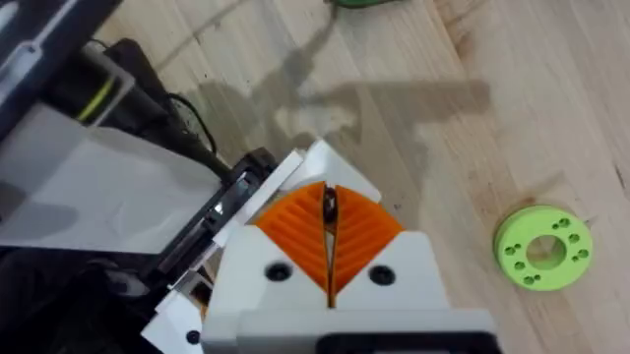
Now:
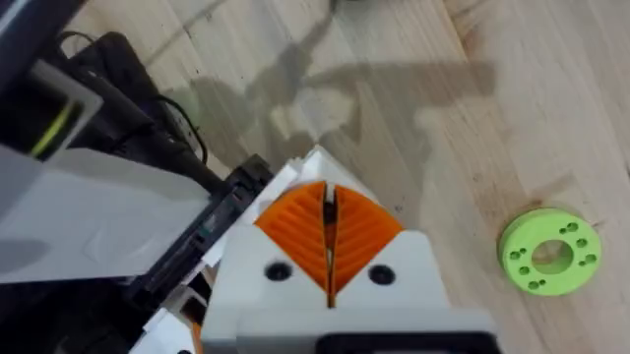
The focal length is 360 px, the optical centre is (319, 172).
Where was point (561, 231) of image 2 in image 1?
[554, 227]
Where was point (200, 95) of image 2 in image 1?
[208, 98]
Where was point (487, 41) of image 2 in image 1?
[480, 47]
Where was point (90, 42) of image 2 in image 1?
[105, 48]
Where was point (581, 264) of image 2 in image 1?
[574, 259]
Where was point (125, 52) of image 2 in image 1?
[138, 57]
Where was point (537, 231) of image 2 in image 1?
[531, 227]
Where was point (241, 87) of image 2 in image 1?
[247, 90]
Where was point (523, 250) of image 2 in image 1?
[517, 245]
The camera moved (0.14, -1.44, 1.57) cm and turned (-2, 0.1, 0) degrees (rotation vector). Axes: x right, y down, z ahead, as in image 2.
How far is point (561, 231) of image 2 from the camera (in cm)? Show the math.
Match in image 1: (554, 227)
Lens distortion: small
Corrected for the turn = (554, 227) rotated by (2, -0.1, 0) degrees = (552, 214)
Parallax in y = 214 - 231 = -17 px
Pixels from centre = 214 - 172 = 42 px
Depth = (focal length * move down - pixels from centre * move ahead) / parallax = (360 * (-1.44) - 42 * 1.57) / (-17) = (-518.4 - 65.94) / (-17) = -584.34 / (-17) = 34.4 cm
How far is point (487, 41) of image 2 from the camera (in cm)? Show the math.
Match in image 1: (480, 47)
Lens distortion: small
Corrected for the turn = (480, 47) rotated by (2, -0.1, 0) degrees = (481, 33)
Parallax in y = 33 - 41 = -8 px, too small to triangulate
Depth ~ 32.3 cm
